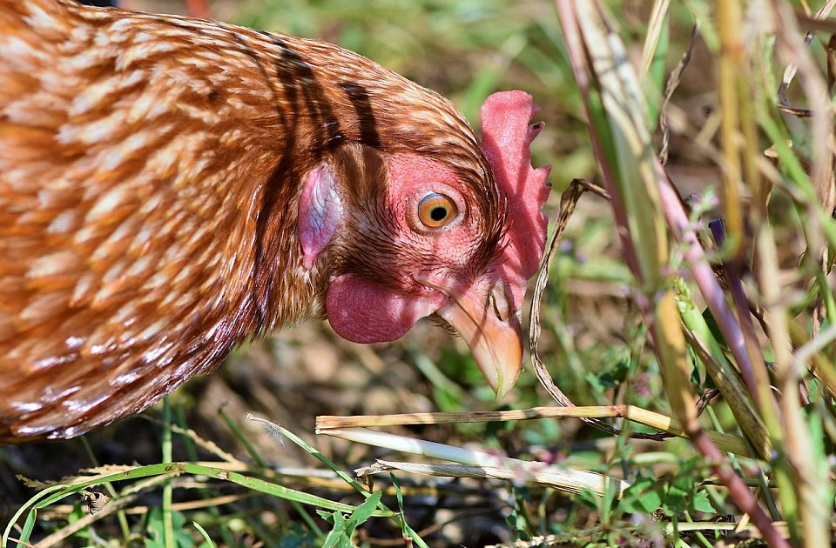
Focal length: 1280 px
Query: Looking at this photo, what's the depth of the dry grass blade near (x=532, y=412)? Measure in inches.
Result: 11.8 inches.
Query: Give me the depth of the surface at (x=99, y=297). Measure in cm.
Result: 28.4 centimeters.
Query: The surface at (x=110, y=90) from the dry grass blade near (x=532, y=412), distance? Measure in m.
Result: 0.122 meters.
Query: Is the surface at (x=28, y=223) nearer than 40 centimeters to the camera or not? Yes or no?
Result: Yes.
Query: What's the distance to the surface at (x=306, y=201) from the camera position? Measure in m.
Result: 0.323 meters.
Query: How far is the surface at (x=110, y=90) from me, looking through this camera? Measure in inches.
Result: 11.3 inches.
